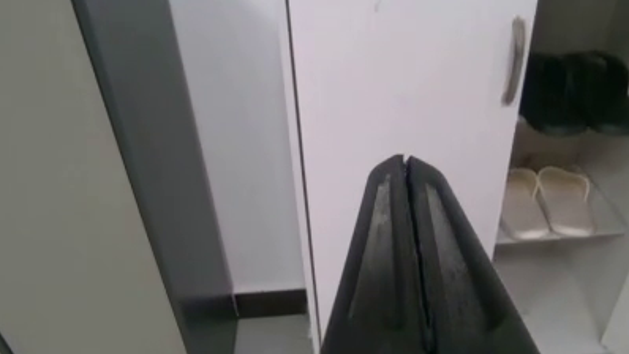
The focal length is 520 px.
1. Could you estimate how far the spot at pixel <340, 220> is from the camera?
24.1 inches
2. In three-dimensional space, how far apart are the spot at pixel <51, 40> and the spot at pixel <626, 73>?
25.4 inches
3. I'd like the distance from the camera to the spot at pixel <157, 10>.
26.9 inches
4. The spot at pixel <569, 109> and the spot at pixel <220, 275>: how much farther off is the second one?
14.3 inches
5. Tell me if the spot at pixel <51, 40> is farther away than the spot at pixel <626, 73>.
No
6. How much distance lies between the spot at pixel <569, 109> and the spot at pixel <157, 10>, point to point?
20.7 inches
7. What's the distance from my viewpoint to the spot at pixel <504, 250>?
37.5 inches
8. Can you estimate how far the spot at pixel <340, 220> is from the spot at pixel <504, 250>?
19.0 inches
